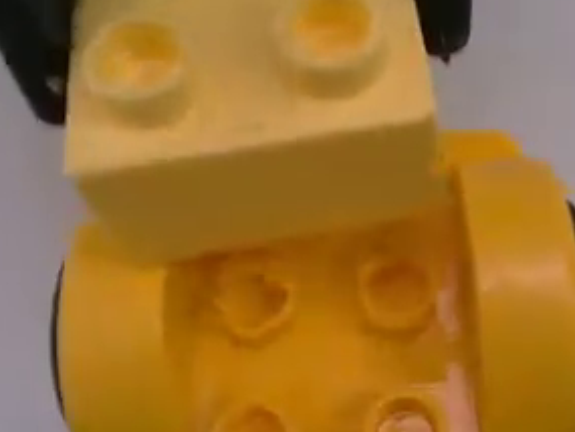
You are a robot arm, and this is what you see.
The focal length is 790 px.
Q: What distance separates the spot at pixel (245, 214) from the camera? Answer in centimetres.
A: About 7.6 cm
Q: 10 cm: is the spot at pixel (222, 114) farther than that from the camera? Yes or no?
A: No
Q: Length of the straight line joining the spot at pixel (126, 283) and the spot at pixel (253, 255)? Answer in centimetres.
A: About 1.6 cm
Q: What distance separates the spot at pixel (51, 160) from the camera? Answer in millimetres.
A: About 133 mm
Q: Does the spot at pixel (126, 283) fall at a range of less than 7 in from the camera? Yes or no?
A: Yes
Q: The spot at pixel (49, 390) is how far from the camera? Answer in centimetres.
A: About 11.5 cm
